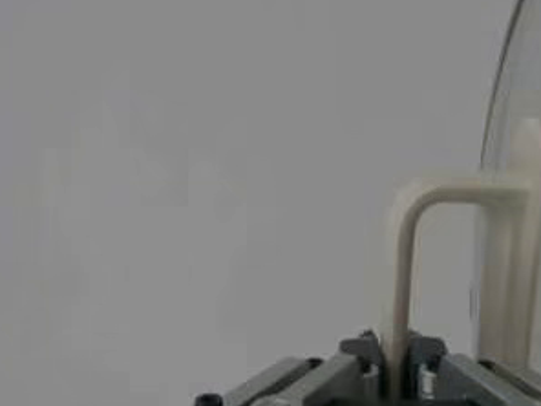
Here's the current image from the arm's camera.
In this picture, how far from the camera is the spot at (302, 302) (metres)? It's roughly 0.519 m from the lens.
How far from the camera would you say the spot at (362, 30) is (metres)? Around 0.463 m.
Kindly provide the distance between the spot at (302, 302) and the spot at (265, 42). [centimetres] About 21.7 cm apart.
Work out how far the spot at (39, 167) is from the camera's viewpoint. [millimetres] The depth is 515 mm.
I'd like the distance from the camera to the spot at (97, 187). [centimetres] It's 51.4 cm away.
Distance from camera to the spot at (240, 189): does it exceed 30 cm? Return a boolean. true
